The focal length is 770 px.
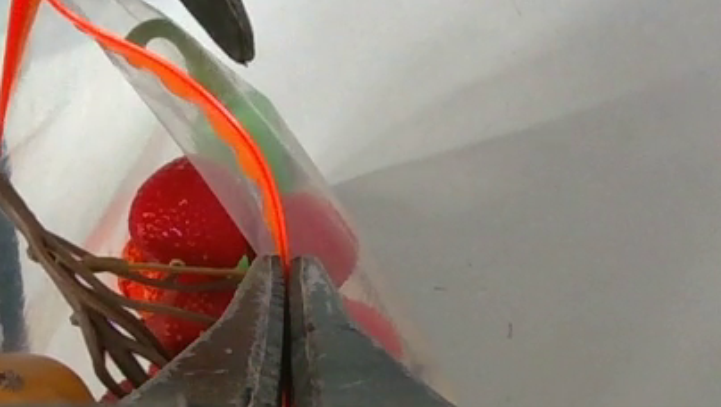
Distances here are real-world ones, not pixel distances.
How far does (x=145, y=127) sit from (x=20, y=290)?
116 millimetres

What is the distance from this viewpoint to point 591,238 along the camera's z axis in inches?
14.69

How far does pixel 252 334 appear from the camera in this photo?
0.10 m

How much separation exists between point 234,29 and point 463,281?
0.689 feet

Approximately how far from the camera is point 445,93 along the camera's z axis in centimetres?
41.2

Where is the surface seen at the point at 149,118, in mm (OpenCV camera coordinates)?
(-124, -50, 439)

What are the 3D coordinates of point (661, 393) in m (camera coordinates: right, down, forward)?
(0.129, 0.082, 0.345)

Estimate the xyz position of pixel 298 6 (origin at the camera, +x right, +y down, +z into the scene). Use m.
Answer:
(-0.037, -0.116, 0.447)

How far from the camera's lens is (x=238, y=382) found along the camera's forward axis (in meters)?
0.08

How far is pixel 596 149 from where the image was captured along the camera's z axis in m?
0.39

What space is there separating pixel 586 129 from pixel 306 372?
0.33m

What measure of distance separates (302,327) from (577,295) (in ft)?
0.93

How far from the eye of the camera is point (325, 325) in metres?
0.10

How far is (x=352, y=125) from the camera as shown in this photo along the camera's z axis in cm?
41.5

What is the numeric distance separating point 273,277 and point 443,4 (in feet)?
1.09

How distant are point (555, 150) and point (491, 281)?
7.4cm

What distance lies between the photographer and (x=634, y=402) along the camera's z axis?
34.6 centimetres

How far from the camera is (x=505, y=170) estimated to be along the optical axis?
1.286ft
